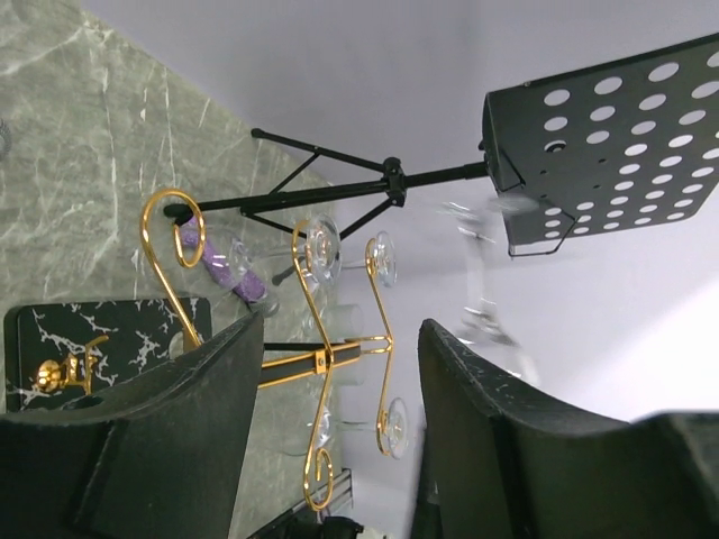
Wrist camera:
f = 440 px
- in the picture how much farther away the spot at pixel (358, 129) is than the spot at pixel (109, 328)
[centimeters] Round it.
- 35 cm
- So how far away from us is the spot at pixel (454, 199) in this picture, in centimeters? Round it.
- 107 cm
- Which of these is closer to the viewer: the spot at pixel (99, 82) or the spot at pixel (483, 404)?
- the spot at pixel (483, 404)
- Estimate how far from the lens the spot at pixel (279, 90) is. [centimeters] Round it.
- 72 cm
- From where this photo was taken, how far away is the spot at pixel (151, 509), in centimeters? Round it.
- 7 cm
